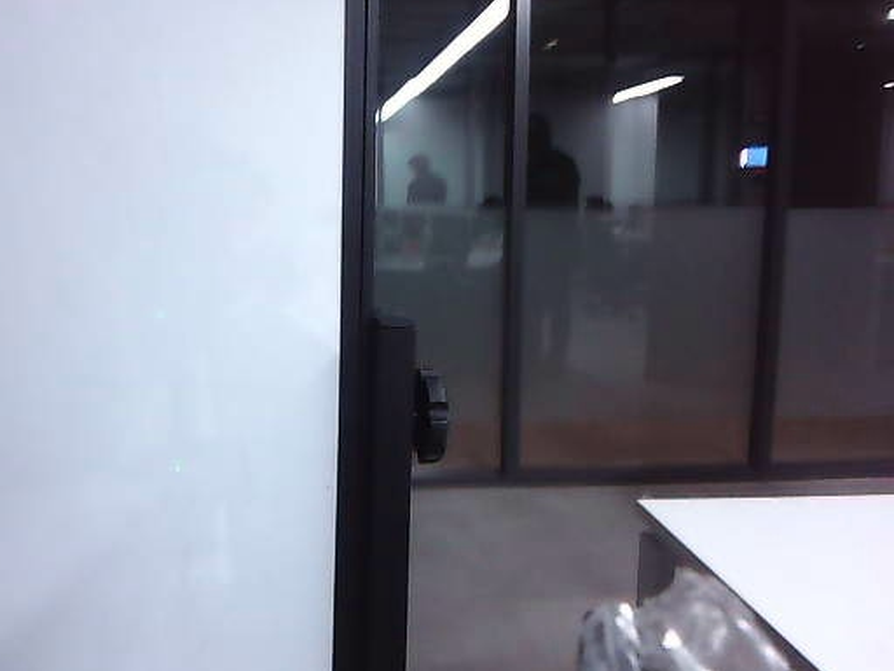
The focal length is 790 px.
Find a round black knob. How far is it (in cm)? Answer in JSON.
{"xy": [428, 415], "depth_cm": 41.5}
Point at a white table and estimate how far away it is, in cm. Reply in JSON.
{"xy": [788, 572], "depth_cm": 100.1}
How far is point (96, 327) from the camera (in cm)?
39.1
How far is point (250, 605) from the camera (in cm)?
42.2
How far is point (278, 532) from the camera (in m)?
0.419
